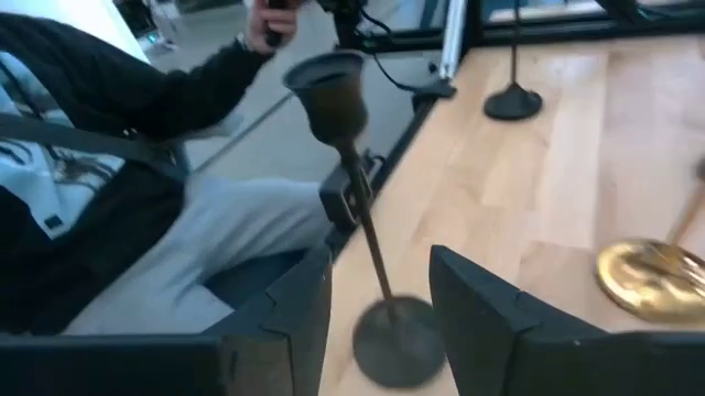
The estimated distance from the surface at column 150, row 172 to the surface at column 22, row 288 is 11 inches.
Relative to the camera, the surface at column 282, row 95 sits at a depth of 113 inches.
From the lens, the surface at column 316, row 265 is about 3 inches away.
From the camera's viewpoint, the closer of the surface at column 293, row 312 and the surface at column 560, row 76 is the surface at column 293, row 312.
The surface at column 22, row 288 is at a depth of 21 inches.
Between the surface at column 150, row 172 and the surface at column 550, row 186, the one that comes first in depth is the surface at column 550, row 186.
